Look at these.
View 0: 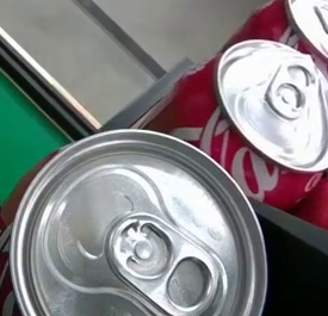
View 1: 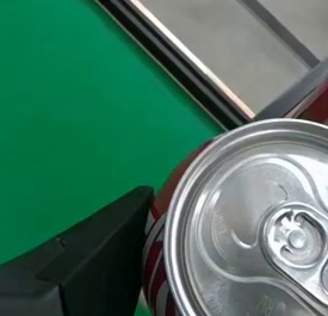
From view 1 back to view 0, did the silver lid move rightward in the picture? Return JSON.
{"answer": "no"}
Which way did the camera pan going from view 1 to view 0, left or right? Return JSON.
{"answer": "right"}
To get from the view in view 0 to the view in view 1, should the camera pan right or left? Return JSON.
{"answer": "left"}
